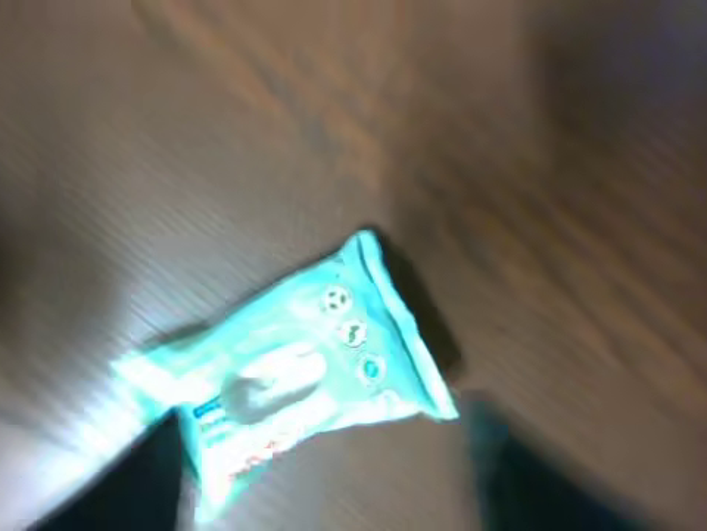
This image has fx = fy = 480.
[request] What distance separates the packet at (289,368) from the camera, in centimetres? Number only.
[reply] 20.5
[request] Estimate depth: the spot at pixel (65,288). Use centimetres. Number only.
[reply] 20.8
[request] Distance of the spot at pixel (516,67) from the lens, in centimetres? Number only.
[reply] 21.4
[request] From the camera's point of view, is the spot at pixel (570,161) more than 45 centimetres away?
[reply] no
